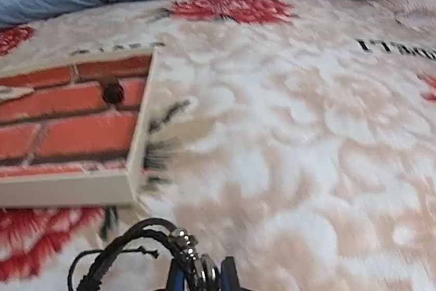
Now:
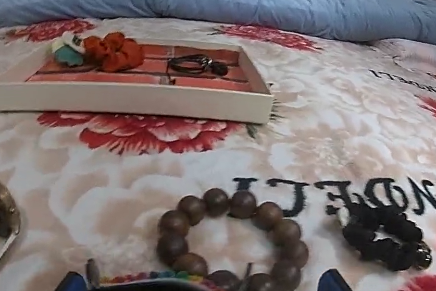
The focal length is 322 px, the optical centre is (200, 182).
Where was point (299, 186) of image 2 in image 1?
out of view
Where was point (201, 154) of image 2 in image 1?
[24, 284]
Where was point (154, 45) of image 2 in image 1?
[55, 68]
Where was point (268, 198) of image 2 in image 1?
out of view
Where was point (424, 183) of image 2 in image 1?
out of view
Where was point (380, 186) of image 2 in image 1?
out of view
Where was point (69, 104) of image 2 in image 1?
out of view
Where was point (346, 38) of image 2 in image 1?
out of view
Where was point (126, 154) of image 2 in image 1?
out of view
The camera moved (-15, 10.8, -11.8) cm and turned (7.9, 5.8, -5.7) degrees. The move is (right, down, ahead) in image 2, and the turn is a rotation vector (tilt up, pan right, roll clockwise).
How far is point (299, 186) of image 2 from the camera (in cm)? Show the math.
Same point in image 1: out of view, so can't triangulate
Depth by eye ≈ 26.0 cm
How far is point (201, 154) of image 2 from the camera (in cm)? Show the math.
Same point in image 1: (24, 284)
Lens distortion: too large to triangulate
Depth by eye ≈ 28.7 cm
